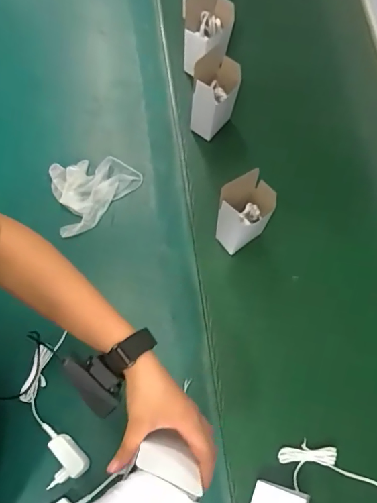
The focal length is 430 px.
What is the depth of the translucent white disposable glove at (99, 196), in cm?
72.3
